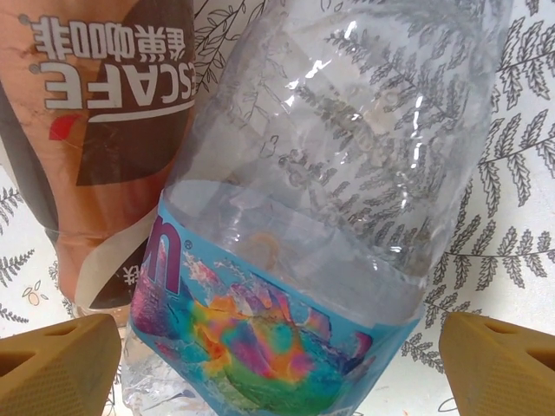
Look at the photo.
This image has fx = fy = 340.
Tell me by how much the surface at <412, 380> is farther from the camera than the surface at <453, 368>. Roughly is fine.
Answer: 1 inch.
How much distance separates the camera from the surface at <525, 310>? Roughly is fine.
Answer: 4 inches.
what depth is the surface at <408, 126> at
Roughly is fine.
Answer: 4 inches.
